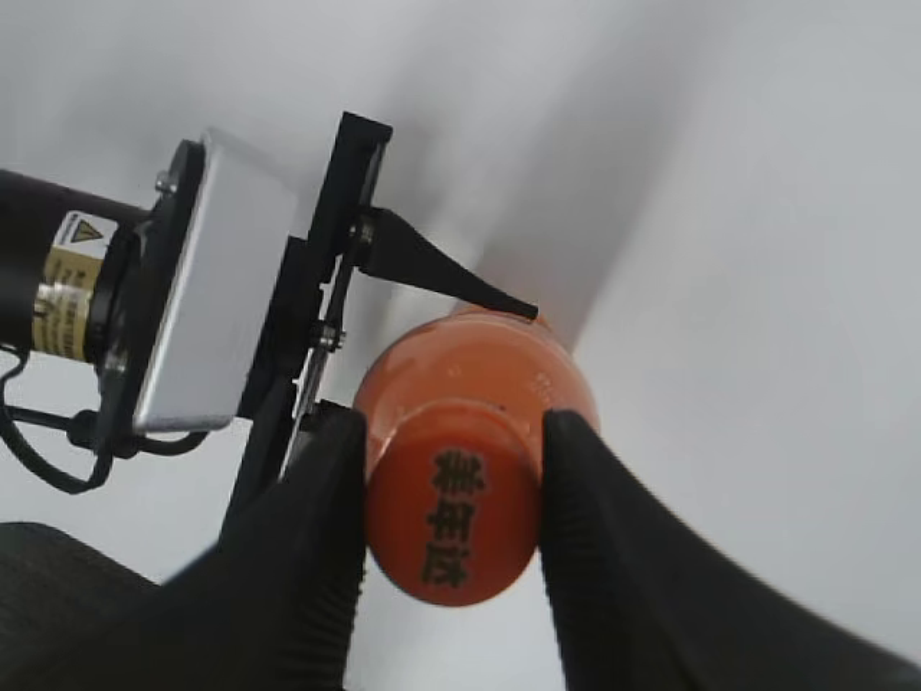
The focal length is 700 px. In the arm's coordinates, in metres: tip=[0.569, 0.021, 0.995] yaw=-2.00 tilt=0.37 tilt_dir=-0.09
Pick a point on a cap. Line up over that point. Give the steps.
Cap: pixel (454, 511)
Where the gripper would land: (456, 467)
Offset right in the image ≈ 0.000 m
Offset up in the image ≈ -0.003 m
Image right, in the arm's axes = (cos(yaw), sin(yaw)) = (cos(-2.00), sin(-2.00)) = (-0.416, -0.909)
Image up, in the arm's axes = (-sin(yaw), cos(yaw)) = (0.909, -0.416)
Move = offset right * image right + offset up * image up = 0.000 * (-0.416, -0.909) + (-0.003) * (0.909, -0.416) = (-0.003, 0.001) m
Goal = tip + move = (0.569, 0.021) + (-0.003, 0.001) = (0.566, 0.022) m
Distance to move = sqrt((-0.003)^2 + 0.001^2) = 0.003 m
Lined up before moving (within 0.02 m)? 0.003 < 0.02, so yes
